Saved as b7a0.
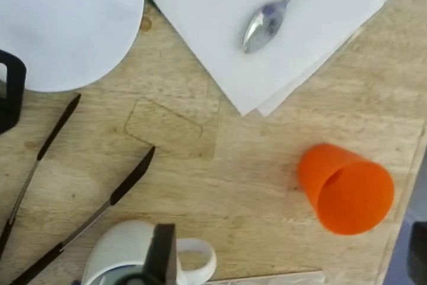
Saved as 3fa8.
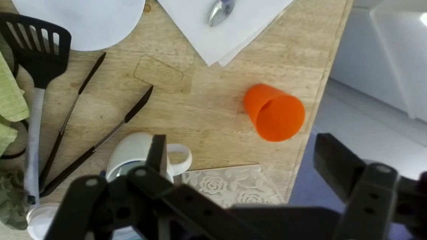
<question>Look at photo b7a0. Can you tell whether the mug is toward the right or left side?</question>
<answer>Left.</answer>
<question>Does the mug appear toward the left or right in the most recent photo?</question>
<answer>Left.</answer>
